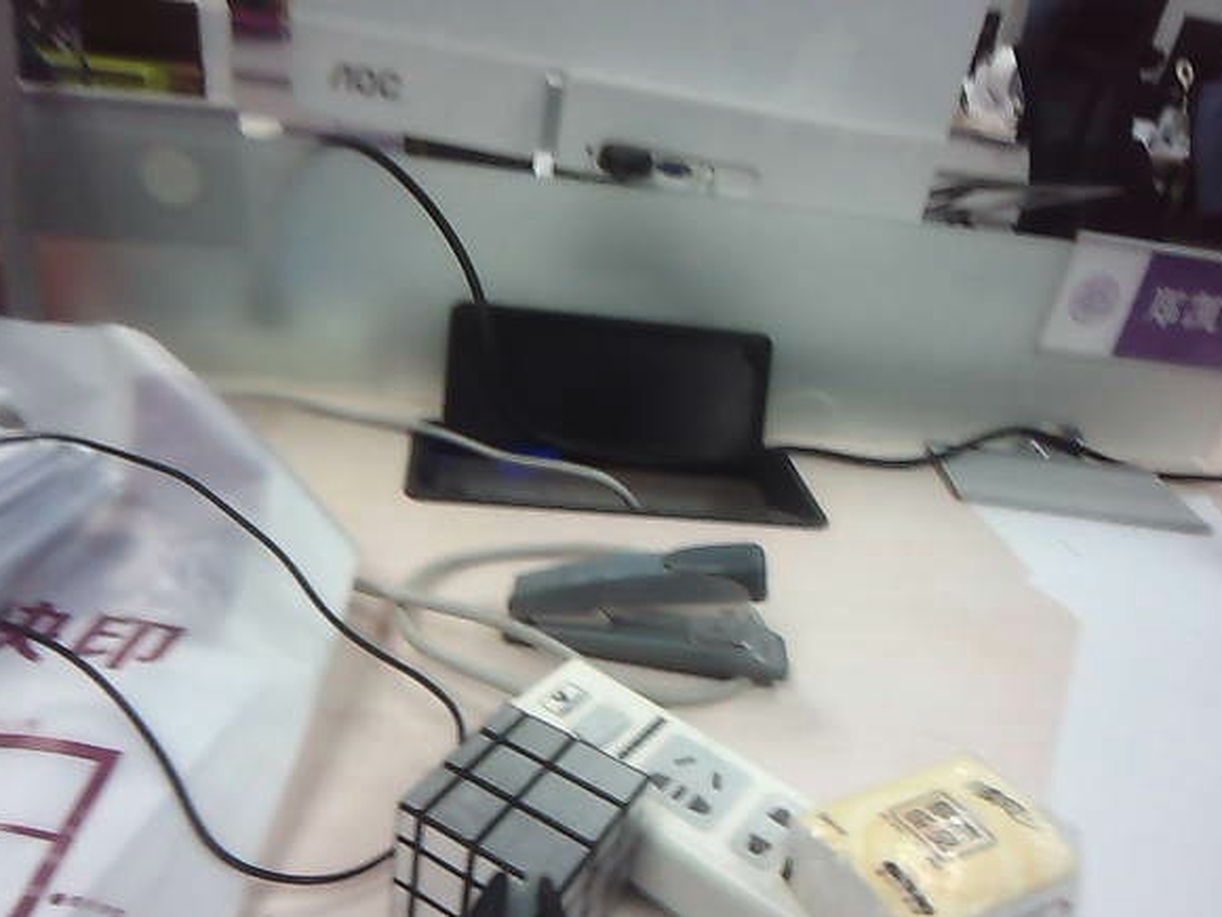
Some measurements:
Suppose the camera faces due south. Is the power strip at pixel 715,816 on the west or east side of the cube at pixel 527,802?
West.
Seen from behind a backlit sign showing this photo, does the power strip at pixel 715,816 appear to the left or right of the cube at pixel 527,802?
Left.
